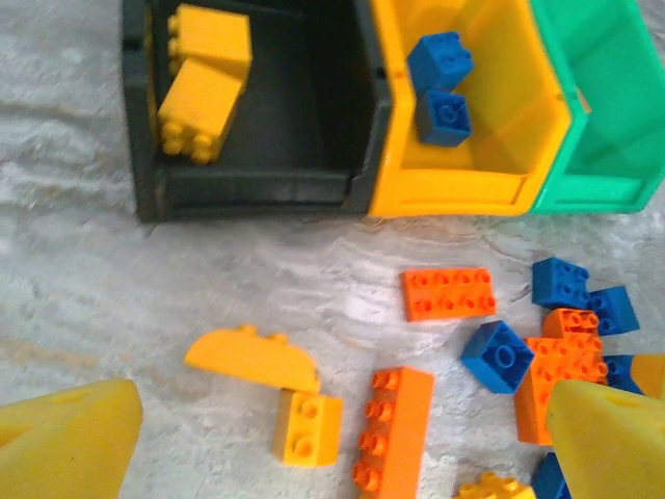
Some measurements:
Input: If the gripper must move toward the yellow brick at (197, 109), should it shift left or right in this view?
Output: left
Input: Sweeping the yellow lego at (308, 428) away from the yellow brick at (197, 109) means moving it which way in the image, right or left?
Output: right
